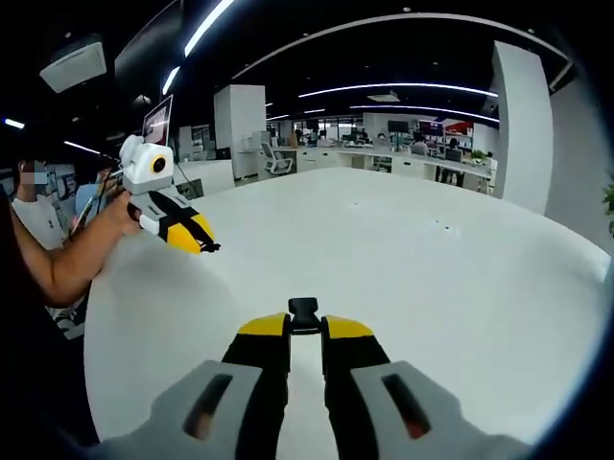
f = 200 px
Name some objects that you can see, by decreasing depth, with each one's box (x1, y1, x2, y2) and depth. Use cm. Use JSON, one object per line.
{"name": "black computer monitor", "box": [306, 120, 319, 131], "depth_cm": 476.2}
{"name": "black computer monitor", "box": [388, 121, 409, 133], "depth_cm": 413.5}
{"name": "black computer monitor", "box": [419, 121, 443, 136], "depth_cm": 360.9}
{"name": "white office chair", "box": [262, 143, 294, 174], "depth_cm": 329.1}
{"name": "white desk", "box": [274, 147, 490, 178], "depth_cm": 298.8}

